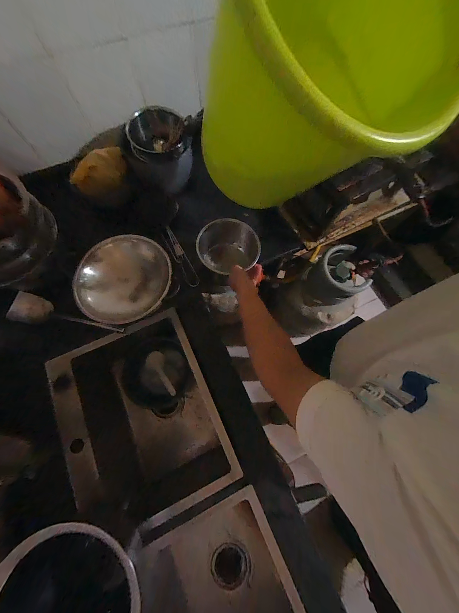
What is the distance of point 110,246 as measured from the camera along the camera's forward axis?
0.554 meters

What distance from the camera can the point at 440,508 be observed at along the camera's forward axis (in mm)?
137

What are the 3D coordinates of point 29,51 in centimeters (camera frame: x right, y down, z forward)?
(-54.7, -69.5, 58.2)

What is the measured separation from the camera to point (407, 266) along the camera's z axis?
1360 millimetres

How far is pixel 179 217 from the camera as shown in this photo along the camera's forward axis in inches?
30.74

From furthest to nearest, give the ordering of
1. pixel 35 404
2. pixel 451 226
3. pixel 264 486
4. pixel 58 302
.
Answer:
1. pixel 451 226
2. pixel 58 302
3. pixel 35 404
4. pixel 264 486

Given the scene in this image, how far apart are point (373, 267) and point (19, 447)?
1172 millimetres

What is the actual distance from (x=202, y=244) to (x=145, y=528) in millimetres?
738

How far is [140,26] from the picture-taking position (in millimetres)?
582

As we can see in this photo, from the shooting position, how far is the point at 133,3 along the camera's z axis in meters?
0.536

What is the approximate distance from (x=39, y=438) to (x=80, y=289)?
401 millimetres

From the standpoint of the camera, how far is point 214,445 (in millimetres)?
701

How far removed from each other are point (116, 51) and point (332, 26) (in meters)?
0.662

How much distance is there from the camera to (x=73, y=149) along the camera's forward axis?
77.1 centimetres

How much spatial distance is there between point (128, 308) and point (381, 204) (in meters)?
0.919

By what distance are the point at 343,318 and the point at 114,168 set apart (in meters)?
0.974

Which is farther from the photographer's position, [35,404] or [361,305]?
[361,305]

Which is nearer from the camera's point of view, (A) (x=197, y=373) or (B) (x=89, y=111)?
(A) (x=197, y=373)

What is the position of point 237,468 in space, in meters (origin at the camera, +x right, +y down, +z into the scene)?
(0.022, 0.413, 0.544)

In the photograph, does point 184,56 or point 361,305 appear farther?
point 361,305

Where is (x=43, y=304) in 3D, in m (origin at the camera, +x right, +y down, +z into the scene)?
(-0.570, -0.006, 0.652)

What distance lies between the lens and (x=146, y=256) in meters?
0.569

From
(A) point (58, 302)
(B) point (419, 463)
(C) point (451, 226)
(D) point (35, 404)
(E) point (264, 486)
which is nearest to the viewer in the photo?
(B) point (419, 463)
